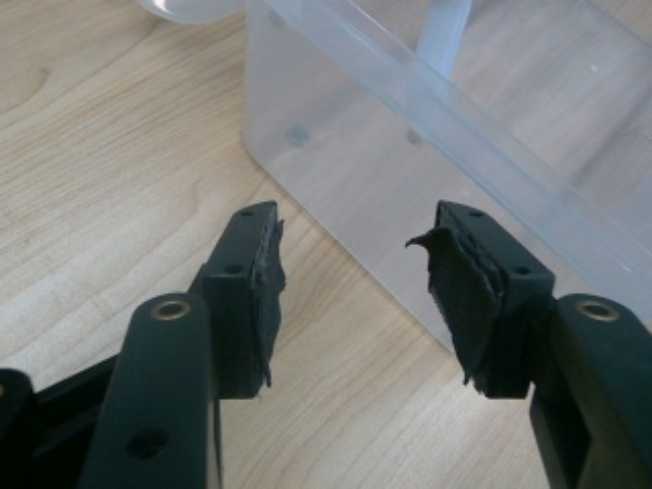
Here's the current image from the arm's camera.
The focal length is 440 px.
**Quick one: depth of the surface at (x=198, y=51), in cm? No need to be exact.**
24 cm.

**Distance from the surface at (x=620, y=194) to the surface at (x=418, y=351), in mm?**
167 mm.

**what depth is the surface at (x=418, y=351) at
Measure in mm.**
192 mm.

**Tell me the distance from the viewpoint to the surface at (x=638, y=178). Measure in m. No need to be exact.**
0.27 m.

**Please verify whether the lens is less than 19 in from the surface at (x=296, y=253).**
Yep.

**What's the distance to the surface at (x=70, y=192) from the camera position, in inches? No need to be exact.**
8 in.

